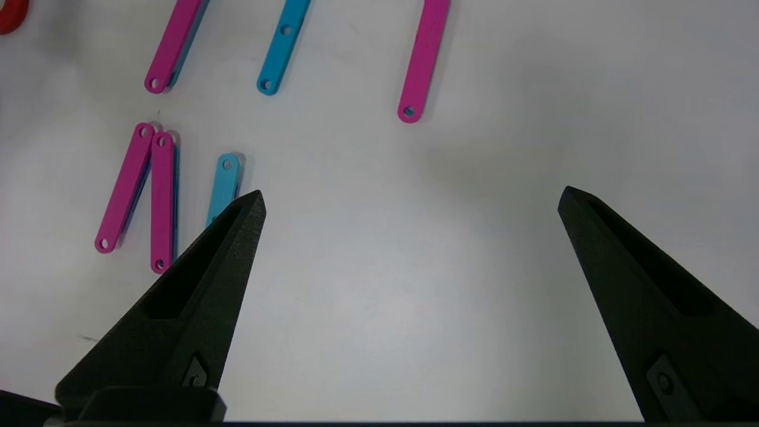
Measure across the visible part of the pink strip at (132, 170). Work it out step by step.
Real size ≈ 13.1 cm
Opposite edges: (103, 252), (149, 124)
Size in the image = √((149 − 103)² + (252 − 124)²) = 136 px
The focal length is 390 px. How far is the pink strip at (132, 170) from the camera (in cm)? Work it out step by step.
Depth = focal length × real size ÷ size in the image = 390 × 13.1 ÷ 136 = 37.6 cm
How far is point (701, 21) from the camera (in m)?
0.287
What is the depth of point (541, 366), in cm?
30.5
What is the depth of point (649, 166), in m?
0.293
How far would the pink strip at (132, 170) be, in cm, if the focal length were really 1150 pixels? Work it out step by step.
Depth = focal length × real size ÷ size in the image = 1150 × 13.1 ÷ 136 = 110.8 cm
